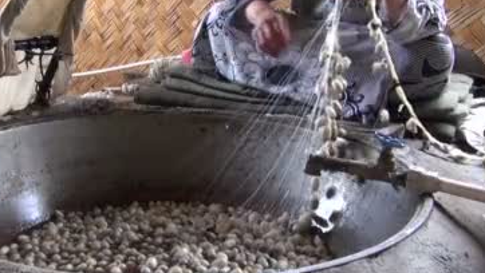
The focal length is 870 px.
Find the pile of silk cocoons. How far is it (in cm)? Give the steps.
Pixel: (166, 242)
Edges: (0, 248), (324, 242)
Size in pixels = sqrt((324 - 0)^2 + (248 - 242)^2) = 324 px
Real size: about 65.4 cm
Distance = focal length * real size / size in pixels = 870 * 65.4 / 324 = 175.6 cm
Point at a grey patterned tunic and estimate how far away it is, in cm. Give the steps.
Pixel: (357, 43)
Edges: (196, 35), (442, 6)
Size in pixels = sqrt((442 - 196)^2 + (35 - 6)^2) = 248 px
Real size: about 56.4 cm
Distance = focal length * real size / size in pixels = 870 * 56.4 / 248 = 197.9 cm
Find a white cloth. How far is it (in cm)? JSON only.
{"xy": [38, 19], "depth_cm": 191.0}
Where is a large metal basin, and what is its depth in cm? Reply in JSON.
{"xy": [137, 171], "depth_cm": 197.7}
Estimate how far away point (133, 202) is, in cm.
197.2
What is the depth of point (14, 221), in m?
1.824
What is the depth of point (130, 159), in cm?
197.0
